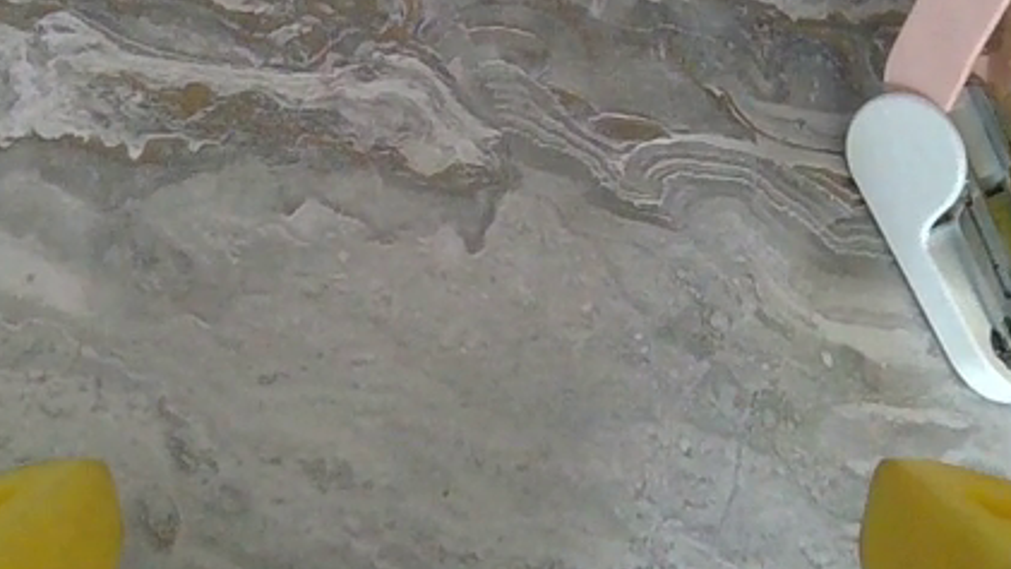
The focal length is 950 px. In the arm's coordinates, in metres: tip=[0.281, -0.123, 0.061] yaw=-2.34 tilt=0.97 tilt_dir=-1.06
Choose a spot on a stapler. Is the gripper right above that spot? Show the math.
Stapler: at (932, 145)
Spot straight below the gripper: (361, 548)
Error right in the picture ≈ 0.102 m
Error up in the picture ≈ 0.073 m
Picture right, in the arm's axes = (cos(yaw), sin(yaw)) = (cos(-2.34), sin(-2.34)) = (-0.696, -0.718)
Picture up, in the arm's axes = (-sin(yaw), cos(yaw)) = (0.718, -0.696)
Move = error right × picture right + error up × picture up = 0.102 × (-0.696, -0.718) + 0.073 × (0.718, -0.696) = (-0.019, -0.124) m
New position = tip + move = (0.281, -0.123) + (-0.019, -0.124) = (0.262, -0.247) m
Length of the move = √((-0.019)² + (-0.124)²) = 0.125 m
Lined up (within 0.02 m)? 0.125 ≥ 0.02, so no
